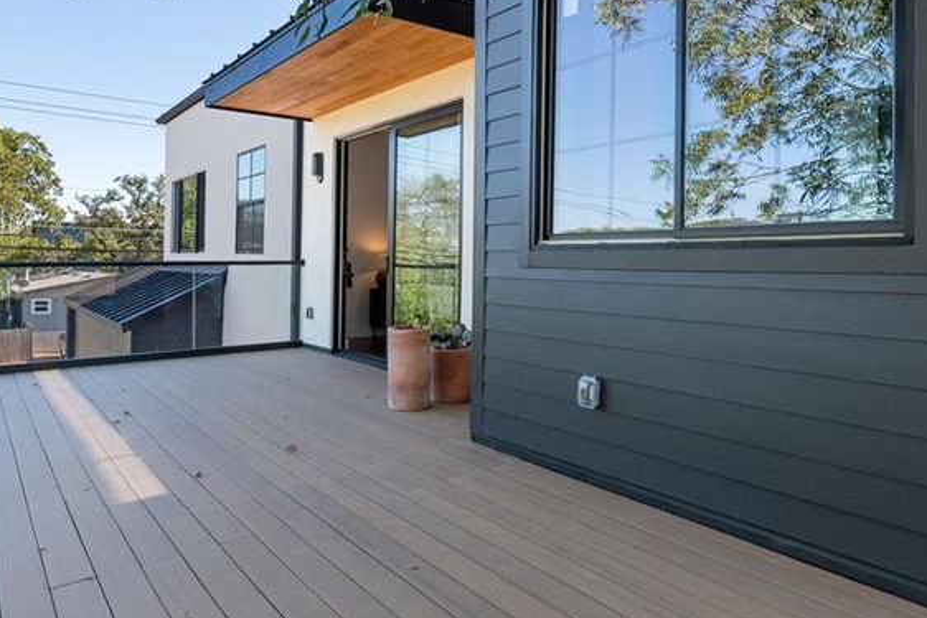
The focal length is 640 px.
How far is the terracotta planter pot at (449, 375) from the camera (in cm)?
438.7
